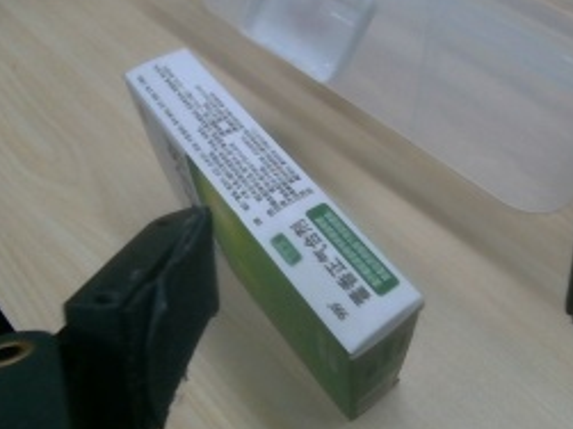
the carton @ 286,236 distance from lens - 15.2cm
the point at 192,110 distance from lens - 18.3cm
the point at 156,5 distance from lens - 37.5cm
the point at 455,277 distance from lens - 23.8cm
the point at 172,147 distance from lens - 19.1cm
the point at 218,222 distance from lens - 19.5cm
